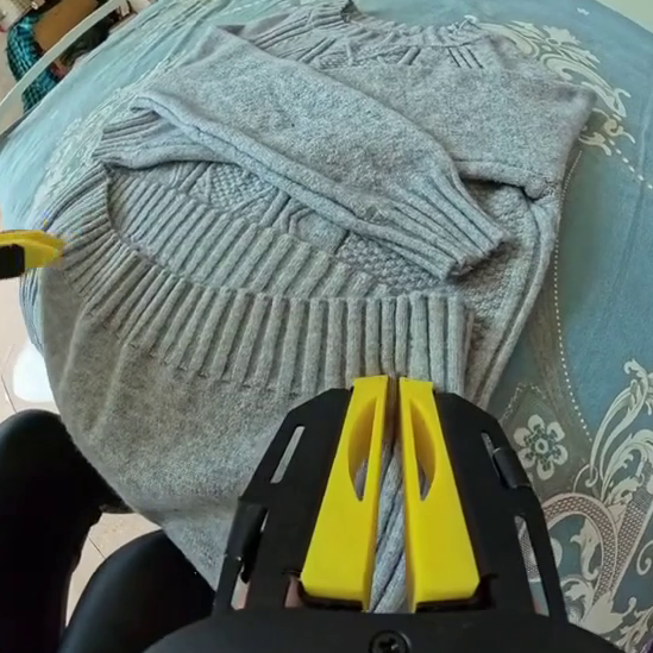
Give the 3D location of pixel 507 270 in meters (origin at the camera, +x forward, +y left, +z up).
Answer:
(0.222, -0.130, 0.046)

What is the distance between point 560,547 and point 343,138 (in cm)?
37.9

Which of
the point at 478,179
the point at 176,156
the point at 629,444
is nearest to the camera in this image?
the point at 629,444

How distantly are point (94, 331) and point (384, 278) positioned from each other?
0.825 ft

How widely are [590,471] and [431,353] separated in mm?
156

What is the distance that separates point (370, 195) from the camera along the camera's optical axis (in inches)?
10.28

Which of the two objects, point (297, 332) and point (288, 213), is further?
point (288, 213)

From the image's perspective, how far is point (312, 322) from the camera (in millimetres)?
236

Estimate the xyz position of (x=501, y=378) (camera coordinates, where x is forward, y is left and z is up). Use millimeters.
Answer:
(216, -126, -35)

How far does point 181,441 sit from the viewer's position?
0.22 meters

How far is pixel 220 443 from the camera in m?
0.22

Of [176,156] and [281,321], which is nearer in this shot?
[281,321]

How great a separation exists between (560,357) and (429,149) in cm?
19.9

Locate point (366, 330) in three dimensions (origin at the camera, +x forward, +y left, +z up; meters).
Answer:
(0.227, -0.027, -0.002)

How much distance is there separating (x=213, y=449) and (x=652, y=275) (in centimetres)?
40.3

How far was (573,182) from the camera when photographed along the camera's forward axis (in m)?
0.26

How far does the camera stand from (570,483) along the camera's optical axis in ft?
0.59

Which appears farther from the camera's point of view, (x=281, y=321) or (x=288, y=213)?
(x=288, y=213)

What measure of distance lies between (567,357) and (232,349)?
0.25m

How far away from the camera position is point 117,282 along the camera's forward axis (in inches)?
10.99

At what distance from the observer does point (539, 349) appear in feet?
0.71

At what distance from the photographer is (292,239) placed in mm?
271

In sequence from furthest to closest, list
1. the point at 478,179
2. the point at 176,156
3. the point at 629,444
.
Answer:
the point at 176,156
the point at 478,179
the point at 629,444
